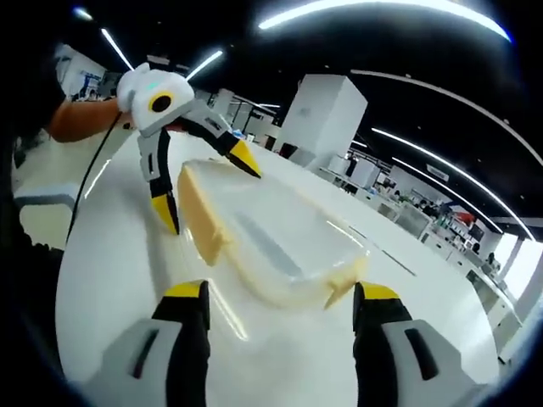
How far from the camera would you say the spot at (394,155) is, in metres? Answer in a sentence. The distance between the camera and the spot at (394,155) comes out to 4.692 m.
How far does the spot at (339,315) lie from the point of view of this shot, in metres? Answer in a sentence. The spot at (339,315) appears at a camera distance of 0.158 m.
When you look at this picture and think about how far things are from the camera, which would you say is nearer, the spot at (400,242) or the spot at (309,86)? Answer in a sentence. Between the spot at (400,242) and the spot at (309,86), the lens is nearest to the spot at (400,242).
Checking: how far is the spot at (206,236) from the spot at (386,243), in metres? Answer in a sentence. The direct distance between the spot at (206,236) and the spot at (386,243) works out to 0.514 m.
